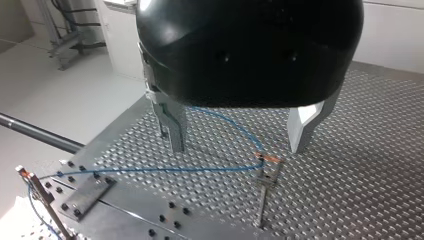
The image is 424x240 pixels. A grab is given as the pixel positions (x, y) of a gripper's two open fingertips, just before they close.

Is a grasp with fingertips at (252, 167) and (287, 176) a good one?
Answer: Yes

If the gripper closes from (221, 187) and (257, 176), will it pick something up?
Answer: No

